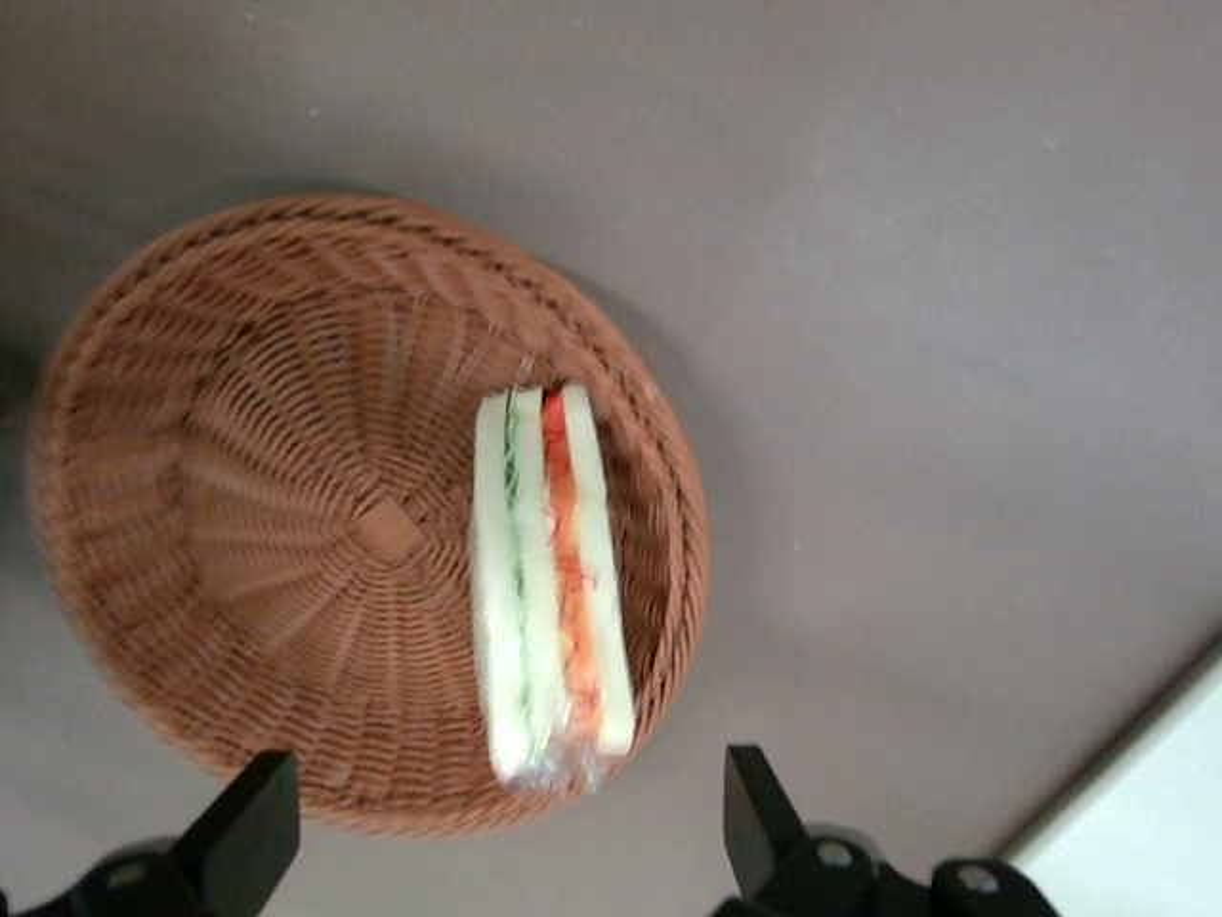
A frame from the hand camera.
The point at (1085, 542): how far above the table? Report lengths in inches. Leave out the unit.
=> 0.0
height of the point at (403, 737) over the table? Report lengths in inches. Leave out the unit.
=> 1.1
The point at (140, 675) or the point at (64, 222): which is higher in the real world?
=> point at (140, 675)
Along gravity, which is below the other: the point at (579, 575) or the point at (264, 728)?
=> point at (264, 728)
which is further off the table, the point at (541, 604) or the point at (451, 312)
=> point at (541, 604)
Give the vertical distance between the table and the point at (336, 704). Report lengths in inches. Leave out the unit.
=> 0.9
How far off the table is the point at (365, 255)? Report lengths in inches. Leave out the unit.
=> 1.3
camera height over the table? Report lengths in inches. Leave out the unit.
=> 12.9
